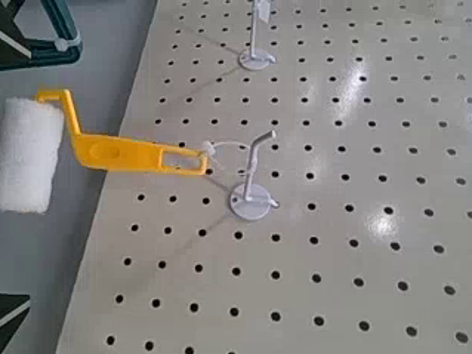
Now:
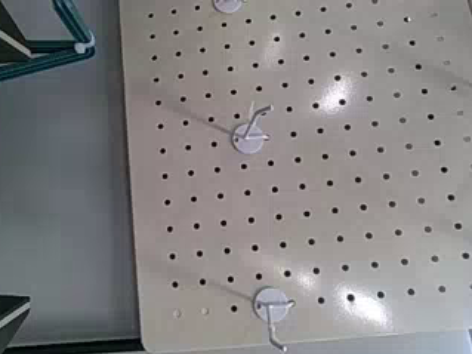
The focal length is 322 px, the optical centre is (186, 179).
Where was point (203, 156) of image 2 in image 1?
[189, 212]
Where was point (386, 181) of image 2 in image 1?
[450, 298]
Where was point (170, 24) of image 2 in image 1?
[189, 72]
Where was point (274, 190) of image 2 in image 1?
[274, 275]
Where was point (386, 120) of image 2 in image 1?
[447, 211]
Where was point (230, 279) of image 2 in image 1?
out of view
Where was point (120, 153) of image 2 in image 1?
[97, 196]
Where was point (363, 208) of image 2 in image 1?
[410, 332]
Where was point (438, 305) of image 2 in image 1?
out of view
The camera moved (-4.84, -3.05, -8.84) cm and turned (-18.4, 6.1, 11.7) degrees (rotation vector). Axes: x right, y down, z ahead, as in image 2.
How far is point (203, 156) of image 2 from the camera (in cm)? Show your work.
Match in image 1: (189, 212)
Lens distortion: small
Without the rotation = (189, 212) rotated by (18.4, -6.1, -11.7) degrees = (150, 110)
Disparity in x = 150 - 203 = -53 px
Pixels from centre = 150 - 186 = -36 px
Depth = (focal length * move right - pixels from centre * move ahead) / disparity = (322 * (-4.84) - (-36) * (-8.84)) / (-53) = (-1558.48 - 318.24) / (-53) = -1876.72 / (-53) = 35.4 cm
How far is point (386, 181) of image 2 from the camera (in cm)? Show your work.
Match in image 1: (450, 298)
Lens distortion: small
Without the rotation = (450, 298) rotated by (18.4, -6.1, -11.7) degrees = (395, 140)
Disparity in y = 140 - 181 = -41 px
Pixels from centre = 140 - 179 = -39 px
Depth = (focal length * move down - pixels from centre * move ahead) / disparity = (322 * (-3.05) - (-39) * (-8.84)) / (-41) = (-982.1 - 344.76) / (-41) = -1326.86 / (-41) = 32.4 cm
